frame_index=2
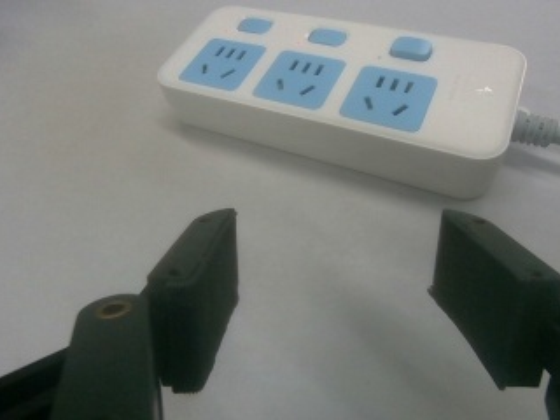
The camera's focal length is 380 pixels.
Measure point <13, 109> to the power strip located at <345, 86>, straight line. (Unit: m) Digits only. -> 0.210
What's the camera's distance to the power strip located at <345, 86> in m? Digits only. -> 0.166
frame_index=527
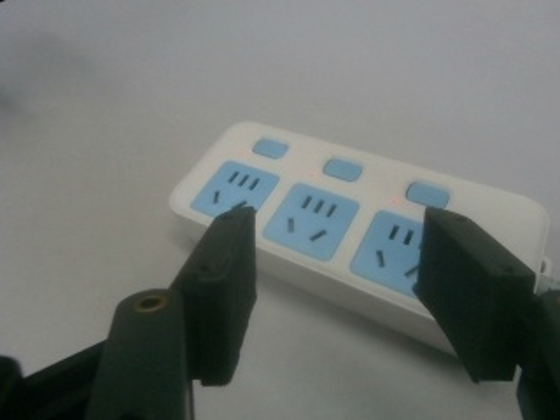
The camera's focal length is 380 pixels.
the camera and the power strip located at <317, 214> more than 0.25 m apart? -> no
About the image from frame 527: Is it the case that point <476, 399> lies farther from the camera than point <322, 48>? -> no
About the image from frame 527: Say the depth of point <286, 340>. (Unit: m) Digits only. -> 0.170
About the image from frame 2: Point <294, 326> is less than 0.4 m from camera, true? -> yes
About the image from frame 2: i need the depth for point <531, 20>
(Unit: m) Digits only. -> 0.213
